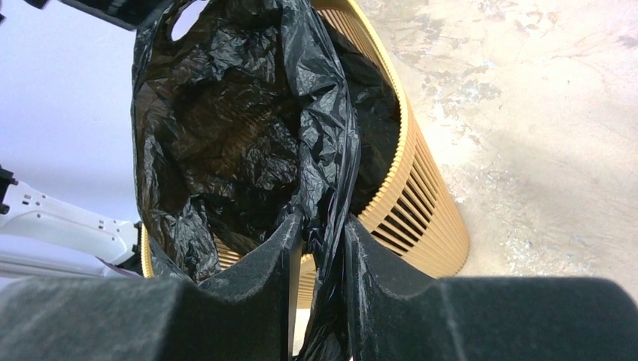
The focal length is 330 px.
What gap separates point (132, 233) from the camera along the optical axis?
1.912 ft

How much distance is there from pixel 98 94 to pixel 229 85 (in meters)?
0.566

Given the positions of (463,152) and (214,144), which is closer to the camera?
(214,144)

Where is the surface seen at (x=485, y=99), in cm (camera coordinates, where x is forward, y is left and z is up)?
(47.9, -23.7, 12.6)

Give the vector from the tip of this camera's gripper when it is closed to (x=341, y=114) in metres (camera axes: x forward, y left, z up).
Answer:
(0.009, -0.010, 0.060)

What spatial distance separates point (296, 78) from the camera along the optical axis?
0.604 feet

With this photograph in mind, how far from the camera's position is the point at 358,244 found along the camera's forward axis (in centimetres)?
10.4

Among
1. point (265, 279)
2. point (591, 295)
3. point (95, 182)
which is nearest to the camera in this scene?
point (591, 295)

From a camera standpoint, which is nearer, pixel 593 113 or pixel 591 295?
pixel 591 295

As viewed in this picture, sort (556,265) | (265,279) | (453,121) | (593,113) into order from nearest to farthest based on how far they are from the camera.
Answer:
(265,279) → (556,265) → (593,113) → (453,121)

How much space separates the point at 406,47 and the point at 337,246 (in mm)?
568

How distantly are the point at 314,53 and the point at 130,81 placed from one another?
2.348 ft

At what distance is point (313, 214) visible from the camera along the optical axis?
5.58 inches

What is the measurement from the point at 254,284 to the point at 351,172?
0.078 meters

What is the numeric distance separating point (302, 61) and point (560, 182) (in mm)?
363

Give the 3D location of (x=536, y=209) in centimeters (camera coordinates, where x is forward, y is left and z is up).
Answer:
(39.1, -25.5, -2.9)

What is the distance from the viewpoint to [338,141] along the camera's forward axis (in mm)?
151

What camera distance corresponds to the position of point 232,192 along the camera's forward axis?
30.5cm

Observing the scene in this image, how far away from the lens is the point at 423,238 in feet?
0.860

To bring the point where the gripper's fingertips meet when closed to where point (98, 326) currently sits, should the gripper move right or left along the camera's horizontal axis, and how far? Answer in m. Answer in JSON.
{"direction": "left", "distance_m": 0.020}

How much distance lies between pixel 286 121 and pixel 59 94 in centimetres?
61.0

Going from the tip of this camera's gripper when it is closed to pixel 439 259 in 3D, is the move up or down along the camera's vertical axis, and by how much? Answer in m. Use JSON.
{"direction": "down", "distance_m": 0.048}

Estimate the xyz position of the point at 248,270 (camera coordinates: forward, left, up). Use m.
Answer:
(0.083, 0.019, -0.022)

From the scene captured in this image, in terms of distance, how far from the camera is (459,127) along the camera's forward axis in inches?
19.10

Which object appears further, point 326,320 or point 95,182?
point 95,182

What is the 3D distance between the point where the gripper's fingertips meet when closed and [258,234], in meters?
0.157

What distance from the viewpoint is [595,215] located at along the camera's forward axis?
0.357 metres
